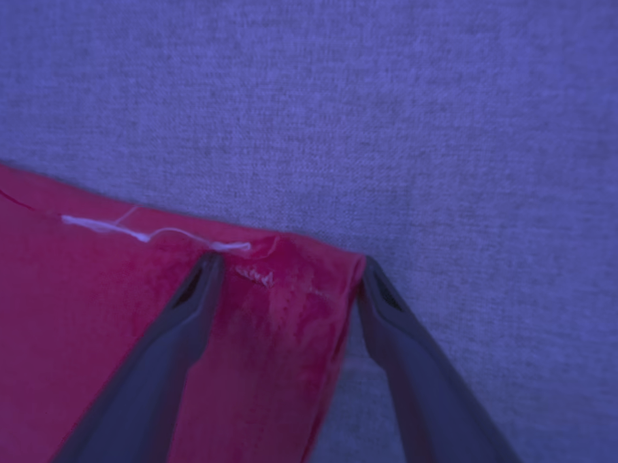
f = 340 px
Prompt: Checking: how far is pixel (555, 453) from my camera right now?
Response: 9.6 cm

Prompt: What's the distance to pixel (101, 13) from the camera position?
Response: 9.6 cm

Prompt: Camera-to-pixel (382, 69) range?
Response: 9.1 cm

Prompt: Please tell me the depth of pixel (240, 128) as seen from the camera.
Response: 9.5 cm

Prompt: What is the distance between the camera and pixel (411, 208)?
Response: 9.3 cm

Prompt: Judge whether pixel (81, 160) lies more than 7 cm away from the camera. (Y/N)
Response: Y

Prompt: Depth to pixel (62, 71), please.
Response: 9.8 cm

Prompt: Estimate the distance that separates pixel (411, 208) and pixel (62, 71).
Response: 11.6 cm

